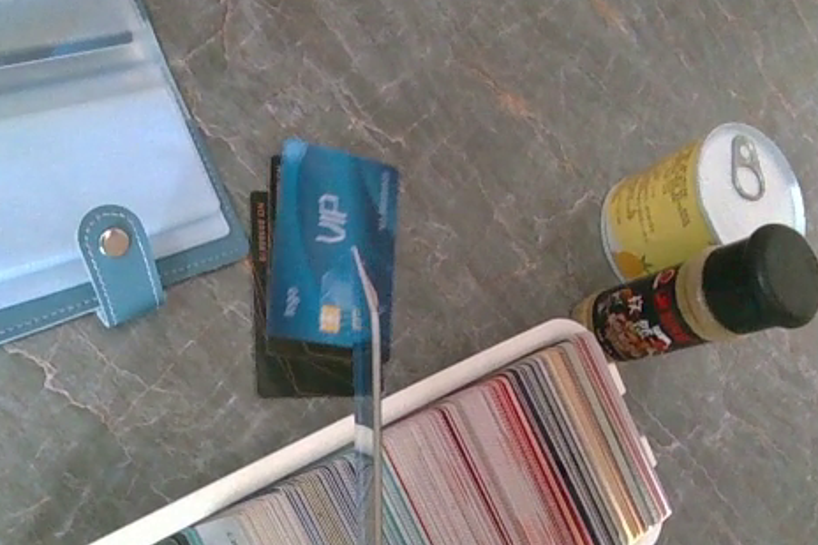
Question: I'd like the real length of the blue card, please. Reply in plain English.
Answer: Approximately 8.5 centimetres.

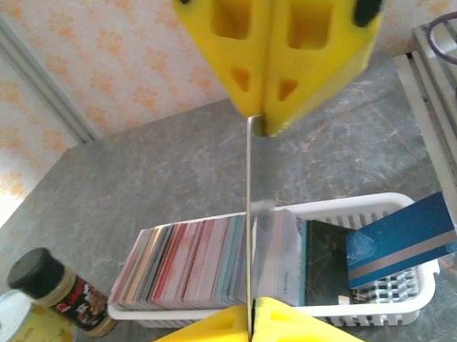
Question: I'd like the real length of the spice bottle, please. Reply in plain English.
Answer: Approximately 10.8 centimetres.

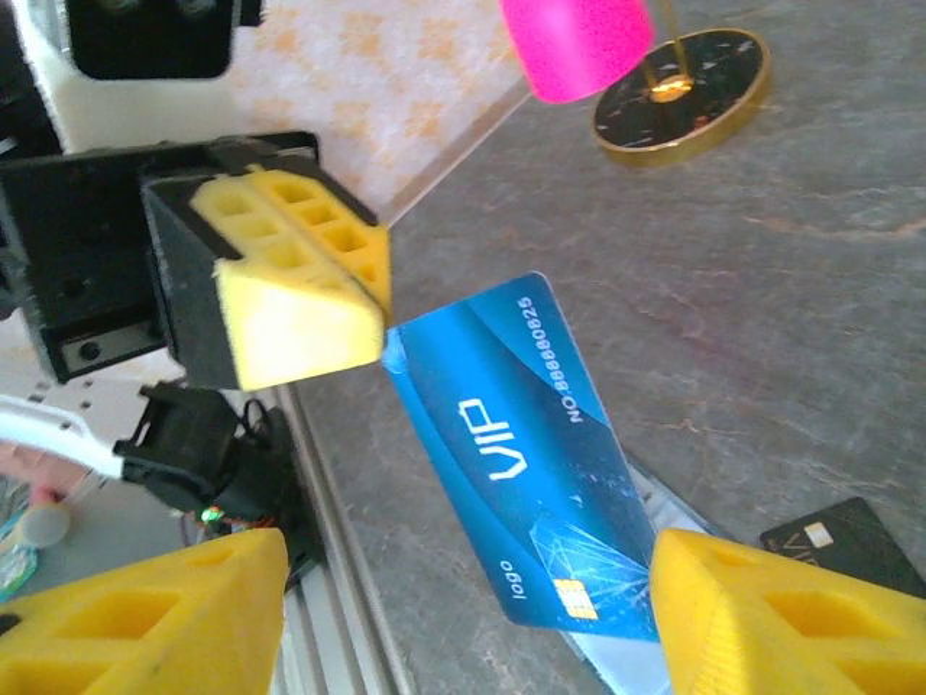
Question: I'd like the real length of the blue credit card at pixel (489, 375), please. Reply in plain English.
Answer: Approximately 8.2 centimetres.

